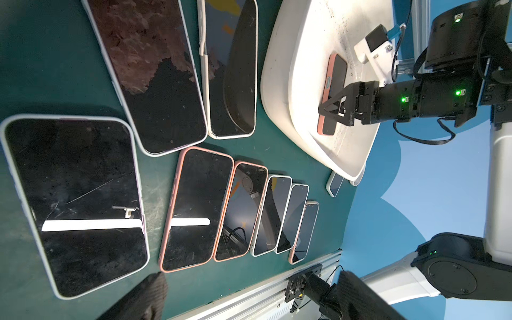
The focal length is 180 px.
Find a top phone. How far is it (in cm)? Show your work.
Location: (139, 28)
Endpoints: (112, 81), (190, 53)
Span in the image = sqrt((190 - 112)**2 + (81 - 53)**2) = 83 px
Physical span ~ 7.5 cm
Depth = focal length * physical span / span in the image = 180 * 7.5 / 83 = 16.3 cm
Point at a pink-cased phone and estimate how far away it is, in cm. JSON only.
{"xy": [191, 148], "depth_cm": 20.2}
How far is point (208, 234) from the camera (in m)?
0.247
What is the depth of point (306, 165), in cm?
40.3
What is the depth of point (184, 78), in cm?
18.1
